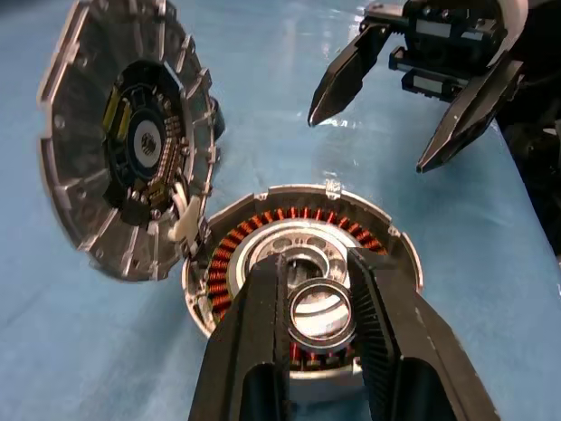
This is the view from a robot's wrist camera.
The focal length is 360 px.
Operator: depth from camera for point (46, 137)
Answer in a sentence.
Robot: Point (46, 137) has a depth from the camera of 3 in.
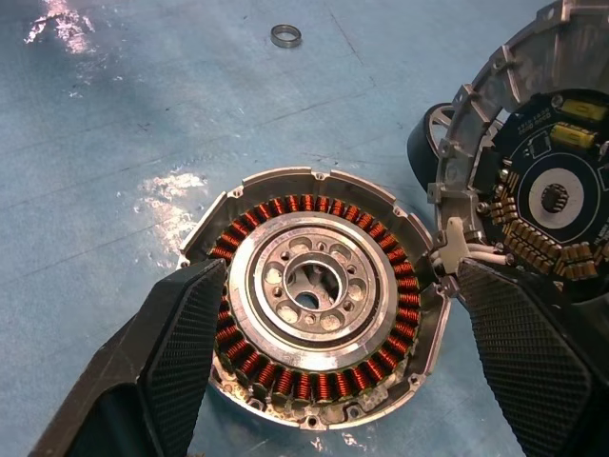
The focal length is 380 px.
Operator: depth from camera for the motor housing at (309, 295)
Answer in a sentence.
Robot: The motor housing at (309, 295) has a depth from the camera of 6 in.
